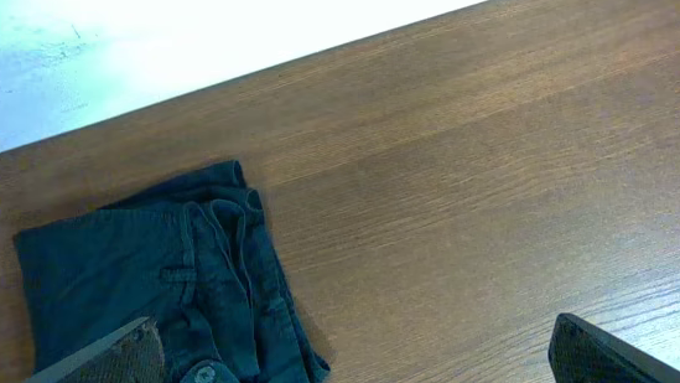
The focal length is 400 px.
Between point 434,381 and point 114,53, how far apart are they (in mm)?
461

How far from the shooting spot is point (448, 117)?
474mm

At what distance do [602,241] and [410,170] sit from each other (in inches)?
8.92

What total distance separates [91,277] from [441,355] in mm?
367

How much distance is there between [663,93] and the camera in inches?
18.26

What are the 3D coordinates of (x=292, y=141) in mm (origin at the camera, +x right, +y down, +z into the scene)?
(-55, -58, 479)

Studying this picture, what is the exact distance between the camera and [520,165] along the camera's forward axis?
0.455m

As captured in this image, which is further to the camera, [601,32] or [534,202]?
[601,32]

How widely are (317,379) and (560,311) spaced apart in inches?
10.47

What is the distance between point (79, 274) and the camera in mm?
414

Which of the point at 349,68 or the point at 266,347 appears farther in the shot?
the point at 349,68

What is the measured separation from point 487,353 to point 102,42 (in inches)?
19.28

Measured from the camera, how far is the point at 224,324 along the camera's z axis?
403mm

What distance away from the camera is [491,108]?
18.64 inches

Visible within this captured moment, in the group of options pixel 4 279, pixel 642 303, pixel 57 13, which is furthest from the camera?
pixel 4 279

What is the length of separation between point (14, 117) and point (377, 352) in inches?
18.37

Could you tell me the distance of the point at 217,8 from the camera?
391 millimetres

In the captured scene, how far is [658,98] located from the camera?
46.3 cm

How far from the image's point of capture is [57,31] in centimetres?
36.2

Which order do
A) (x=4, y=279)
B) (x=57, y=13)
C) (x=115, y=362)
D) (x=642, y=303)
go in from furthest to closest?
(x=4, y=279)
(x=642, y=303)
(x=57, y=13)
(x=115, y=362)

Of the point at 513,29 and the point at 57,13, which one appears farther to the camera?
the point at 513,29

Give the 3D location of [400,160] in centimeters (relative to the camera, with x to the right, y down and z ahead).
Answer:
(7.1, -3.6, 46.6)

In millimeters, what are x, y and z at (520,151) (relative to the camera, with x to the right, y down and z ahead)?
(211, -46, 459)
